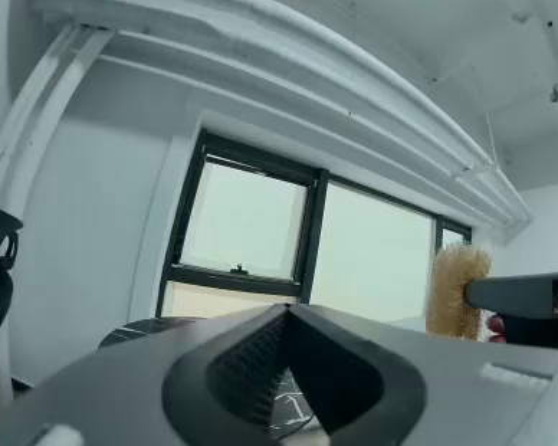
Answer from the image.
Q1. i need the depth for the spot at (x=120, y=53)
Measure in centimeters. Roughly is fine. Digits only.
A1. 85

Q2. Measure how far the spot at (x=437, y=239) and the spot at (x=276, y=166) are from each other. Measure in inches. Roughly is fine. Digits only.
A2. 84

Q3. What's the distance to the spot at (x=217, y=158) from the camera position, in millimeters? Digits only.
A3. 1346

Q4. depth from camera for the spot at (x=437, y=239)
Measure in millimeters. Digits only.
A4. 2233

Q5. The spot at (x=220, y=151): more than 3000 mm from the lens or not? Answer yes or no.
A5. no

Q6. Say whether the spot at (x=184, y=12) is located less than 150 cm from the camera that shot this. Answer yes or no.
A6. yes

